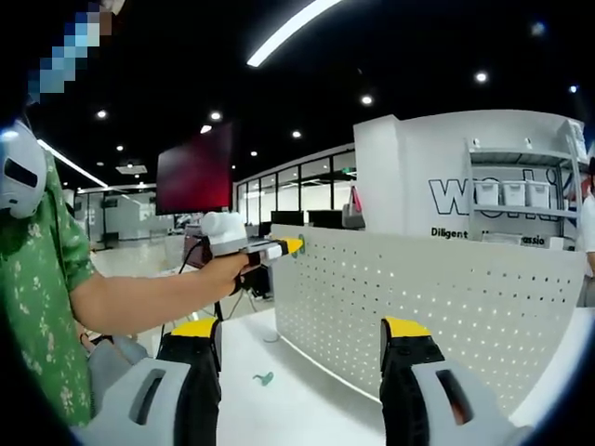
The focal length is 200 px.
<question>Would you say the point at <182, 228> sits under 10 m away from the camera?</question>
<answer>yes</answer>
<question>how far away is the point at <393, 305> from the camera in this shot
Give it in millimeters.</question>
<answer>roughly 279 mm</answer>
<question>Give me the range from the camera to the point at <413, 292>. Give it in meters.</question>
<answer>roughly 0.253 m</answer>
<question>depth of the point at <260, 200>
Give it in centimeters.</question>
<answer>roughly 587.5 cm</answer>
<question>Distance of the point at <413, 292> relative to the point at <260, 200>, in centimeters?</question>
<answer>roughly 588.1 cm</answer>
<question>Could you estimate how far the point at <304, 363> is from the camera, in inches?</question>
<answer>roughly 17.6 in</answer>
